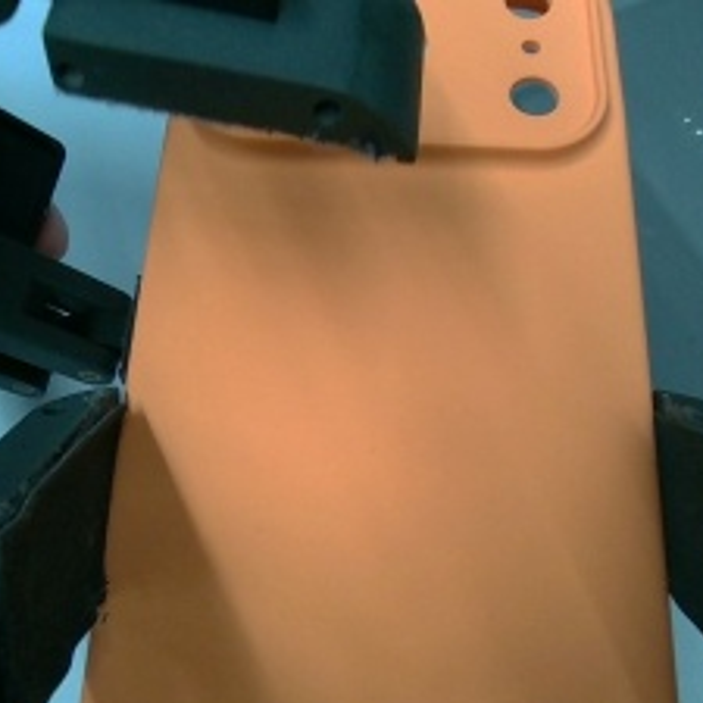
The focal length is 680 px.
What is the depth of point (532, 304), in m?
0.086
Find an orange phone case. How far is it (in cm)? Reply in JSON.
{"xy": [382, 557], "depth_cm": 7.8}
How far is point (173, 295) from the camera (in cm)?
8.8
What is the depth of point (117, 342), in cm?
13.6
